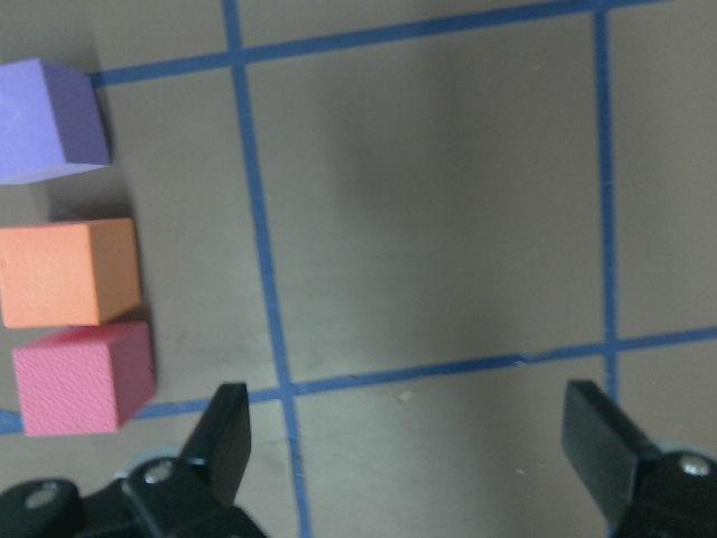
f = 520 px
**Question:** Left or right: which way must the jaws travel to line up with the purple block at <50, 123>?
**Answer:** left

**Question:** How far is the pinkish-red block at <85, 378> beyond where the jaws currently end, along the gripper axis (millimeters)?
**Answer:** 136

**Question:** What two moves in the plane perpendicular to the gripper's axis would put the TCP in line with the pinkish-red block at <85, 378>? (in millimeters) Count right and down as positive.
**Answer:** [-181, 57]

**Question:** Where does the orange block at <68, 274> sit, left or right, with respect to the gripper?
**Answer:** left

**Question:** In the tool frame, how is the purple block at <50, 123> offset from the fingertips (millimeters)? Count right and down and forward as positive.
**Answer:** [-190, -89, 146]

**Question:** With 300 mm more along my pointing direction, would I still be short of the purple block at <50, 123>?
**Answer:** nope

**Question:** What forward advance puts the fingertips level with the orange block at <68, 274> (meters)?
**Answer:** 0.155

